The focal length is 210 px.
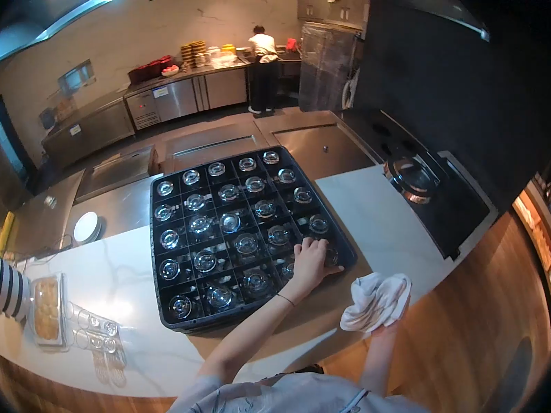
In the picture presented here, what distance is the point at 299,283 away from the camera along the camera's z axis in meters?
0.394

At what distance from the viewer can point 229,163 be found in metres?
0.697

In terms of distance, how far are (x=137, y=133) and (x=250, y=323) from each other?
3.611 meters

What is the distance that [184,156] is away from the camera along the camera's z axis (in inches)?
45.45

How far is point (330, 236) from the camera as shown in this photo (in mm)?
561

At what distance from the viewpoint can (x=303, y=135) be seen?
297.0 cm

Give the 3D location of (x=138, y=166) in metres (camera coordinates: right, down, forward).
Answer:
(-0.813, -0.238, 1.057)

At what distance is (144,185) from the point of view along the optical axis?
3.311ft

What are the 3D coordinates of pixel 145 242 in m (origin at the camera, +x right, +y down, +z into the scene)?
(-0.462, 0.130, 0.644)

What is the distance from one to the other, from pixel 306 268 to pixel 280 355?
10.39 inches

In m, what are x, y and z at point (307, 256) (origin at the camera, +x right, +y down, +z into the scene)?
(0.067, 0.105, 0.437)

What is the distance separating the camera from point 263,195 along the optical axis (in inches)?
25.77

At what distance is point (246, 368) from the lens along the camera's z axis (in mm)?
447

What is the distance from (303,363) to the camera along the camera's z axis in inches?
17.69

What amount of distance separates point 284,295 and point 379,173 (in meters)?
0.773
